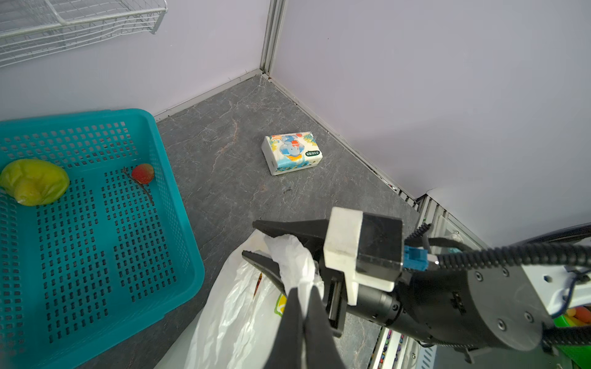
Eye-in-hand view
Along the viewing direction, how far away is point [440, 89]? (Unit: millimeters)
Estimated at 526 millimeters.

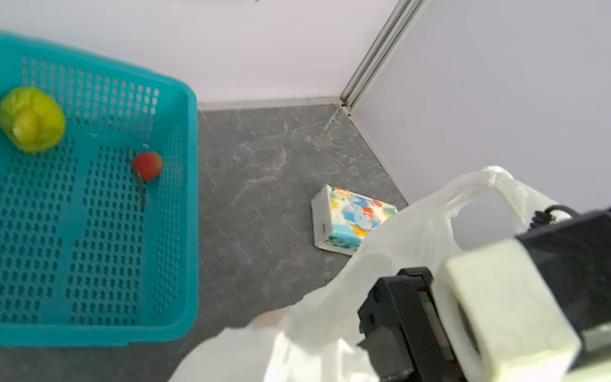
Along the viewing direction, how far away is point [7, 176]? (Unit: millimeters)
Estimated at 474 millimeters.

